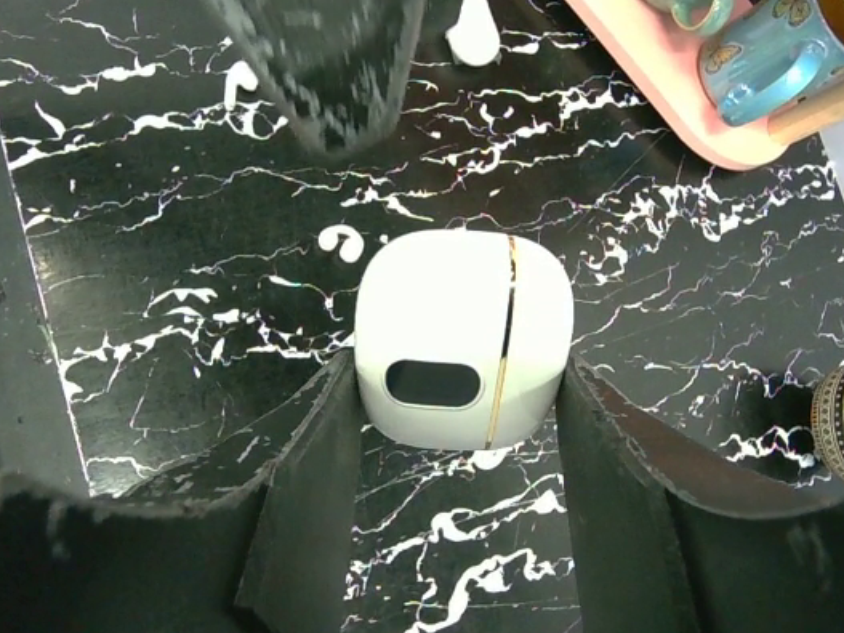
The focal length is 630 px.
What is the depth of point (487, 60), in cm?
46.8
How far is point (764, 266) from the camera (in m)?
0.57
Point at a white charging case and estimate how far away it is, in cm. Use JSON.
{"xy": [463, 314], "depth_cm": 12.0}
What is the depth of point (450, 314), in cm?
12.0
